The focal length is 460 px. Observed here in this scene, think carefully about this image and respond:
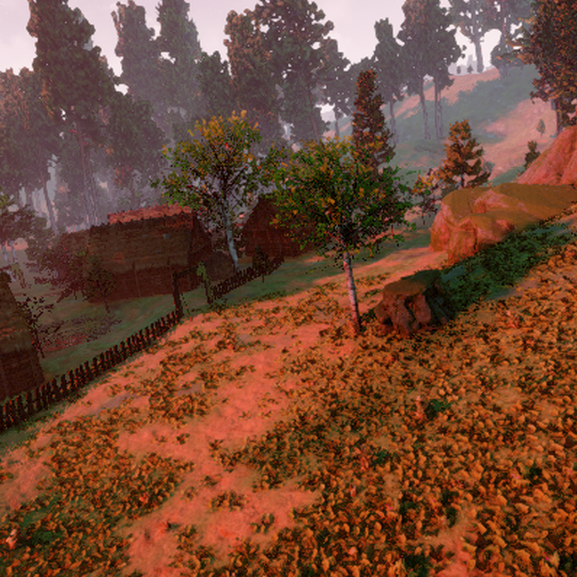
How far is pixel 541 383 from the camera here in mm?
15994

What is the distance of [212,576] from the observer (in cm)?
1370

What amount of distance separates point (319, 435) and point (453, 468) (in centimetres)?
544

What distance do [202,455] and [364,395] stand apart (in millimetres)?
7071

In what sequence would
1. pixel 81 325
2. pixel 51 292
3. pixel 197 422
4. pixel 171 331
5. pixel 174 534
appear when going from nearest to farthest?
pixel 174 534
pixel 197 422
pixel 171 331
pixel 81 325
pixel 51 292

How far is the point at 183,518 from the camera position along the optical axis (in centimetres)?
1651

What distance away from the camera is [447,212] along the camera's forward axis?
133 feet

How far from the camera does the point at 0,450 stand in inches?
851

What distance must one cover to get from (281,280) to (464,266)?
2157 centimetres

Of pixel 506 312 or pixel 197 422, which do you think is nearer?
pixel 506 312

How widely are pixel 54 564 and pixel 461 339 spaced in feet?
56.4

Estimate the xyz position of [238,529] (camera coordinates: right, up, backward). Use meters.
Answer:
(-1.58, -7.32, -15.20)

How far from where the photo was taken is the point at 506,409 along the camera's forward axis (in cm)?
1549

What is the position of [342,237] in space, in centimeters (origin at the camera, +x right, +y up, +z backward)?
(288, 286, -2479)

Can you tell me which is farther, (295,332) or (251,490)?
(295,332)

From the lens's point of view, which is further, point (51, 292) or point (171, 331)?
point (51, 292)

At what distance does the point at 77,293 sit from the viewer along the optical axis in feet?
185

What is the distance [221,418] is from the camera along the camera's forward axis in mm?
21928

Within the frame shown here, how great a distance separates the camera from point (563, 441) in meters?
13.5

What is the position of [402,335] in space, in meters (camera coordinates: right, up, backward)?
(5.55, -2.18, -23.40)

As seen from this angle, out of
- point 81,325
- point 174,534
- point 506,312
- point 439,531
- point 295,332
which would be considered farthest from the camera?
point 81,325

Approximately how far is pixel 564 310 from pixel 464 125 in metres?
42.6

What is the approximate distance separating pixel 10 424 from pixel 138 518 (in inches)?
433
